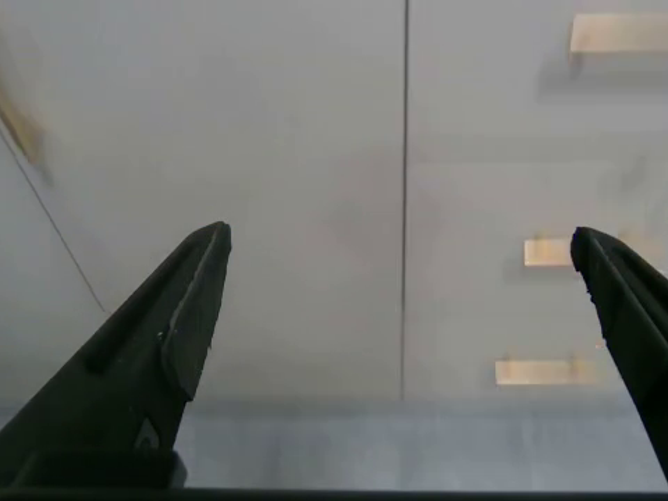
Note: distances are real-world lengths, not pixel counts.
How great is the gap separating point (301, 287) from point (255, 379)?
218 millimetres

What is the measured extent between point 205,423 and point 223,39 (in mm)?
645

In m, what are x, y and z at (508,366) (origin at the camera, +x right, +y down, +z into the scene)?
(0.244, 0.162, 0.611)

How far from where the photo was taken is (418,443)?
2.337 feet

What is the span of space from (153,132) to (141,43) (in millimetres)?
80

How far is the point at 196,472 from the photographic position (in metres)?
0.741

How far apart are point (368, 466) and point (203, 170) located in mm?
514

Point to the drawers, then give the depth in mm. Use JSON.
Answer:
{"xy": [596, 153], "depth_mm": 405}

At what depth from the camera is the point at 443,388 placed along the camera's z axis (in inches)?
25.94

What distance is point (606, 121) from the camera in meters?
0.385

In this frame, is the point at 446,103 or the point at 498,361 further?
the point at 498,361

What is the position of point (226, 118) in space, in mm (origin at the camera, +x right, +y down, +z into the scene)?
(-96, -119, 417)

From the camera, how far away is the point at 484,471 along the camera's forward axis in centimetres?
67.2

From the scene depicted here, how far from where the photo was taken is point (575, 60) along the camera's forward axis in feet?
1.168

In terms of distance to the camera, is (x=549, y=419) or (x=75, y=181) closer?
(x=75, y=181)

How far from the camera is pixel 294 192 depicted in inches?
18.12

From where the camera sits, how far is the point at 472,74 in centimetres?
37.0
